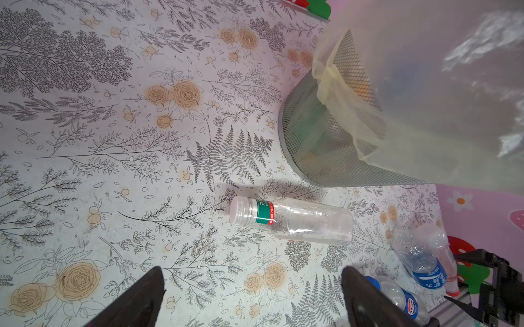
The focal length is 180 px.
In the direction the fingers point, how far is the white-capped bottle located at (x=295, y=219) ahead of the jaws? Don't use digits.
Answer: Fourteen centimetres.
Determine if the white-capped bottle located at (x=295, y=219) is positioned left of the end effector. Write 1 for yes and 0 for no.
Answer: 0
